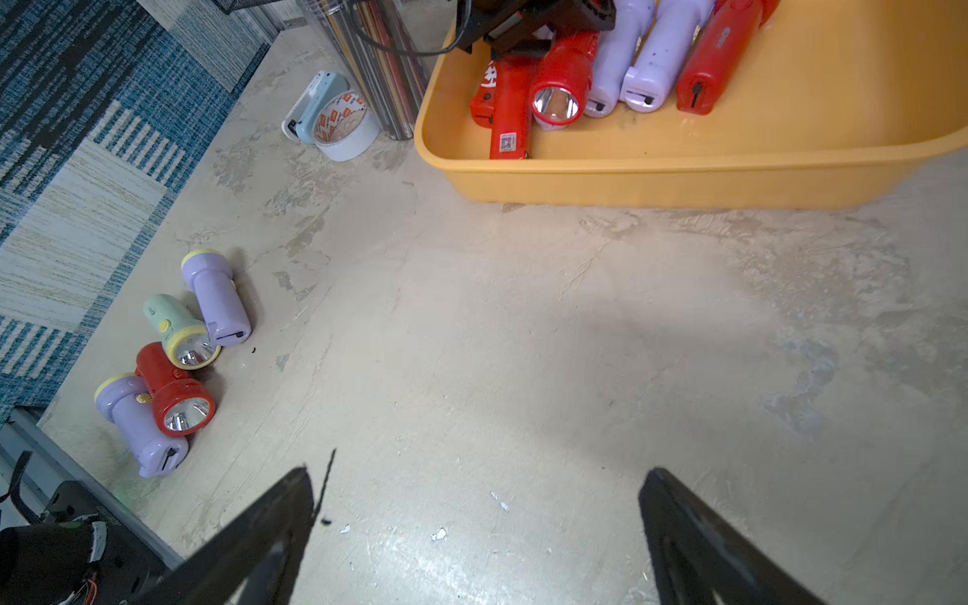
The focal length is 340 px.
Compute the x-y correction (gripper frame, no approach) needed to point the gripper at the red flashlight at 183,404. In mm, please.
To line the gripper up with the red flashlight at 183,404 in its own frame, it should move 290 mm left and 146 mm down.
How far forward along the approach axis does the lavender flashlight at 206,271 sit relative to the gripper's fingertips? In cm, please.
Still 29.5 cm.
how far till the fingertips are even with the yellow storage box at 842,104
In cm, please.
Still 23.5 cm.
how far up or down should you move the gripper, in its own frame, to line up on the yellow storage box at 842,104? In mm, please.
The gripper's vertical error to the yellow storage box at 842,104, expressed in its own frame, is 97 mm up.
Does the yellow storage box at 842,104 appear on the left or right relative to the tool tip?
It's right for the yellow storage box at 842,104.
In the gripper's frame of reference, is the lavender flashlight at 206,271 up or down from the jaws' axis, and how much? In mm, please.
The gripper's vertical error to the lavender flashlight at 206,271, expressed in its own frame, is 59 mm down.
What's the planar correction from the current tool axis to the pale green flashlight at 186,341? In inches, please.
Move the gripper 12.3 in left and 4.4 in down.
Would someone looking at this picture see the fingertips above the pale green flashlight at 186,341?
No.
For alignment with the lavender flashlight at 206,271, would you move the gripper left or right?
Left for the lavender flashlight at 206,271.
